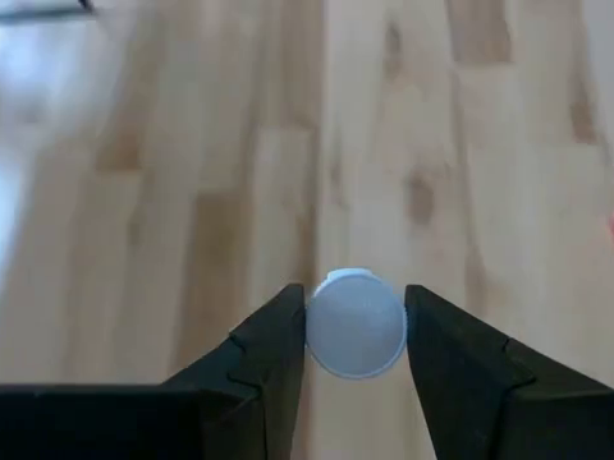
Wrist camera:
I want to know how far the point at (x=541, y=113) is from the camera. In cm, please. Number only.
26.8

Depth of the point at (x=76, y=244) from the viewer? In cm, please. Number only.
29.6

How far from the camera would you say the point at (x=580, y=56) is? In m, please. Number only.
0.276

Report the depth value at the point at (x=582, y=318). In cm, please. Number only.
22.7

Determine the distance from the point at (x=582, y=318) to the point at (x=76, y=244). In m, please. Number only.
0.329

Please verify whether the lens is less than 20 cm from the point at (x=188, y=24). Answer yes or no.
no

